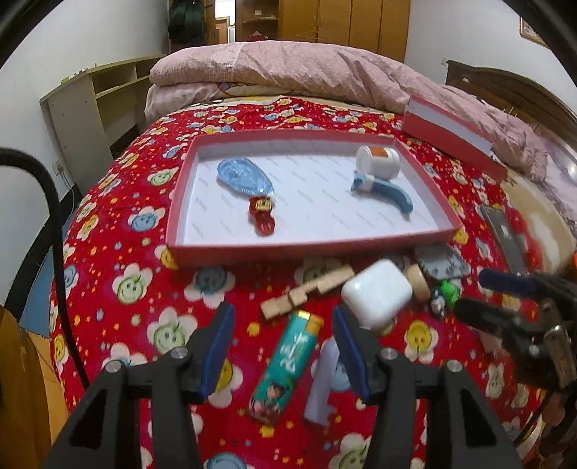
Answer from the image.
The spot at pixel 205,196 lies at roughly 0.230 meters from the camera.
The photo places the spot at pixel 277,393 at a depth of 0.120 meters.
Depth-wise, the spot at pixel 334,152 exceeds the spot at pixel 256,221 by 0.095 meters.
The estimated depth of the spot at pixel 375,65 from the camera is 0.660 meters.
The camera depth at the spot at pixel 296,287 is 0.178 meters.
